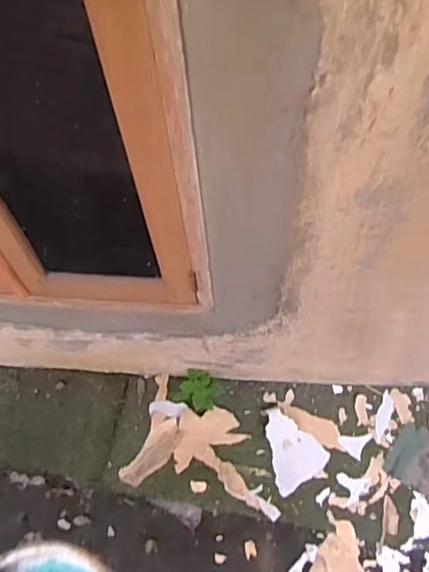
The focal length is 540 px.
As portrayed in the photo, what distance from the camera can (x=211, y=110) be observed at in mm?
699

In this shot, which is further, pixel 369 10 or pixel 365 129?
pixel 365 129

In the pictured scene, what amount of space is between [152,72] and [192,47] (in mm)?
63

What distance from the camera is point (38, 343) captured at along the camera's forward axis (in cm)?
145.8

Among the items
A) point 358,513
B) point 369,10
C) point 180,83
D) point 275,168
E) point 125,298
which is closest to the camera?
point 369,10

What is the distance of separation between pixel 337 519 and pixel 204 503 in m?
0.361

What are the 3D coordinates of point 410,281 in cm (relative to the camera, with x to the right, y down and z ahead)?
(37.6, -0.7, 98.9)

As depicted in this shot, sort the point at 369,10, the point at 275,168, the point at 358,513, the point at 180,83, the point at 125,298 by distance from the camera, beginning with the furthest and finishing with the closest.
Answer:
the point at 358,513, the point at 125,298, the point at 275,168, the point at 180,83, the point at 369,10

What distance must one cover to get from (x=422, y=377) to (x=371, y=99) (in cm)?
93.6

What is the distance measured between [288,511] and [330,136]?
1.068m

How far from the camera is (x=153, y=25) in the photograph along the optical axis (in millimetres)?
606

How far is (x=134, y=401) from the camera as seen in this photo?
5.088 ft

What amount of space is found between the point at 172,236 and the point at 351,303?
38.9cm

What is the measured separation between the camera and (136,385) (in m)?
1.570

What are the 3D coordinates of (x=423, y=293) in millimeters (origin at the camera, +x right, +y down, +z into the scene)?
(416, 16, 1024)

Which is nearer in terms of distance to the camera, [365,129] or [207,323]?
[365,129]

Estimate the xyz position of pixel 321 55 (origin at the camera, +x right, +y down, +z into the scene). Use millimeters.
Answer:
(124, -257, 612)

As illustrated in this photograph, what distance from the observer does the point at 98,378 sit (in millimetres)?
1585

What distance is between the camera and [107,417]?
5.044 feet

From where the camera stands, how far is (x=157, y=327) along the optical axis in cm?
128.9

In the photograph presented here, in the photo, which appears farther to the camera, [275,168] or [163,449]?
[163,449]

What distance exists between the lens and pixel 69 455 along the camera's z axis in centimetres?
151.2

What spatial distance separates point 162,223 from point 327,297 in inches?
14.58
